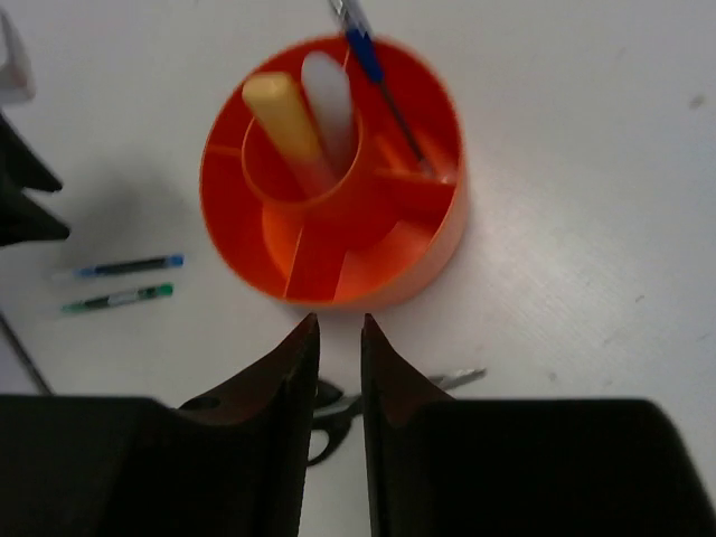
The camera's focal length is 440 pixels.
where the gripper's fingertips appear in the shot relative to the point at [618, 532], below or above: above
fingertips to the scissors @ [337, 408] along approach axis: 4 centimetres
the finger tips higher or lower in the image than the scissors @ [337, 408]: higher
